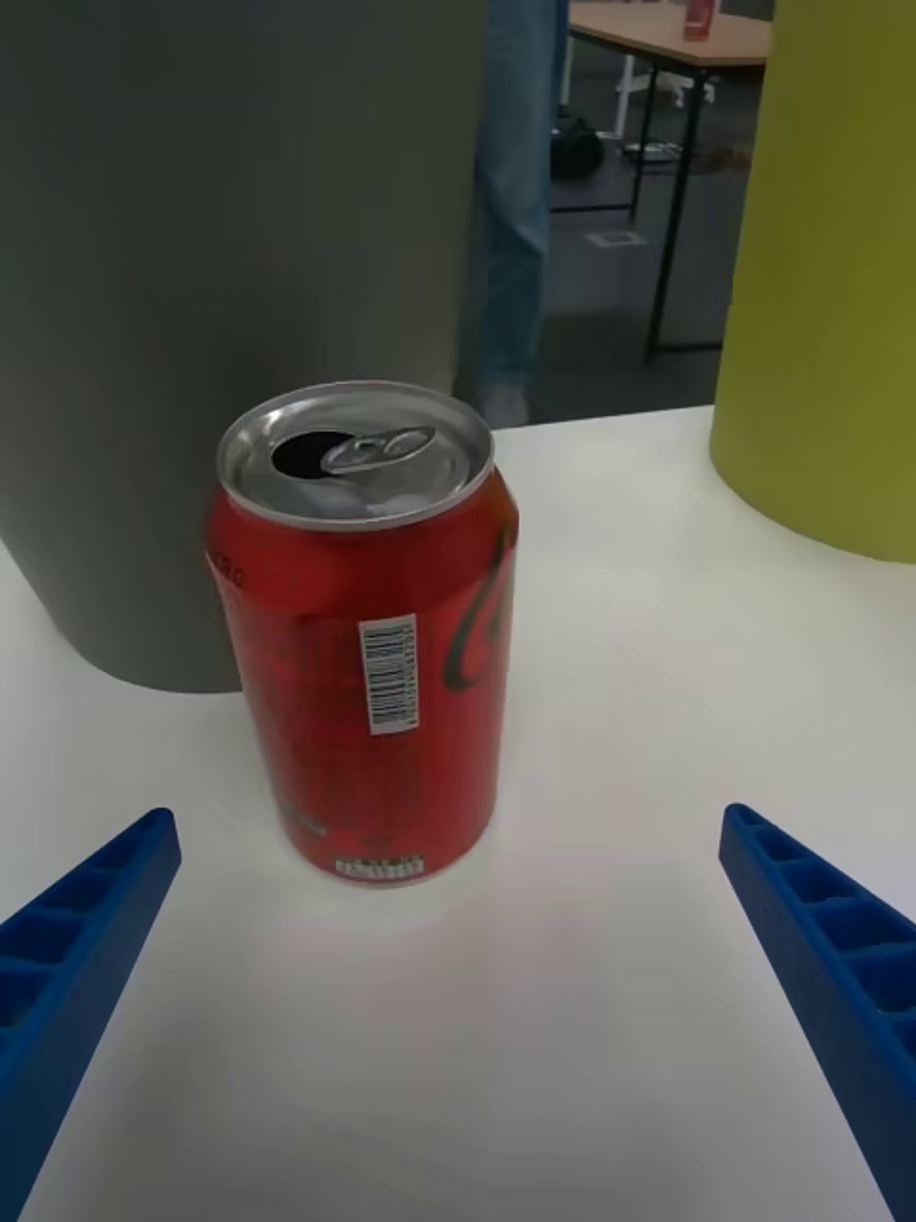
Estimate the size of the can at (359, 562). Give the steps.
Actual size ≈ 12.5 cm
Edges: (337, 873), (373, 383)
Size in the image = √((373 − 337)² + (873 − 383)²) = 491 px
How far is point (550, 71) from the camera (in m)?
1.32
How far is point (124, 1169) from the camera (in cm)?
15.9
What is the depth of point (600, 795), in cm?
23.1
